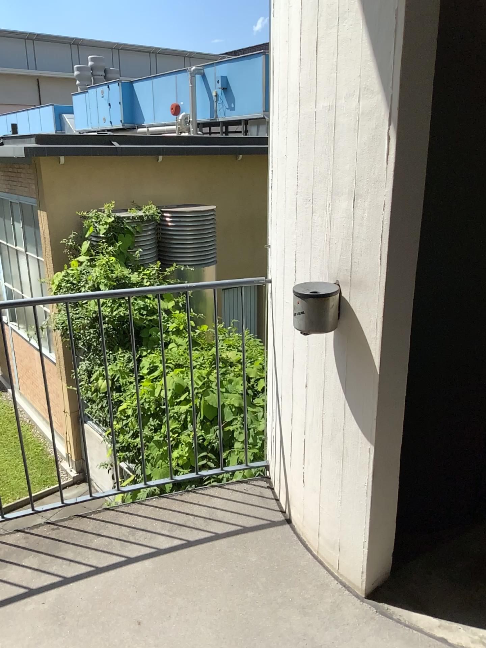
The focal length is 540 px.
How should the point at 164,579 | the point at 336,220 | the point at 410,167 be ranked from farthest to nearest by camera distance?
the point at 164,579 > the point at 336,220 > the point at 410,167

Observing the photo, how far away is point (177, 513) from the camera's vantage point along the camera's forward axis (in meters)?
2.44

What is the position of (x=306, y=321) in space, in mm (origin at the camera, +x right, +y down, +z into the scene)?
(213, 15, 1784)

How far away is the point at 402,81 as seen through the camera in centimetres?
152

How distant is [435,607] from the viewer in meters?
1.95

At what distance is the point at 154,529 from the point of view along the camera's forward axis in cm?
233

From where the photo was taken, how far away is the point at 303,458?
86.4 inches

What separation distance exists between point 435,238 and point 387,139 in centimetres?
252

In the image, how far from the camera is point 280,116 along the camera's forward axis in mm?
2070

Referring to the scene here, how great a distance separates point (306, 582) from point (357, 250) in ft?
4.19

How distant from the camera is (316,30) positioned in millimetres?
1764

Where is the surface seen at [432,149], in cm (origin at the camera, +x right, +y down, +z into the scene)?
(132, -116, 374)

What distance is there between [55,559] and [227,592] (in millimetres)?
718

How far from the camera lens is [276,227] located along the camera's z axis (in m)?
2.18

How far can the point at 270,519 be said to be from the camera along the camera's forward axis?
7.86 feet

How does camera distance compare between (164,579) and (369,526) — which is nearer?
(369,526)

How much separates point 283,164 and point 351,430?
102cm

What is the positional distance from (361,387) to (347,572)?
75cm

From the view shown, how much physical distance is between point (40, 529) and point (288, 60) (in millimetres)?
2146

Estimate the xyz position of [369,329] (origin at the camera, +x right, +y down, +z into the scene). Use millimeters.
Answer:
(410, 39, 1734)

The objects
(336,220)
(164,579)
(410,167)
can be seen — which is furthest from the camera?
(164,579)

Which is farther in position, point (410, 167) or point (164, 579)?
point (164, 579)
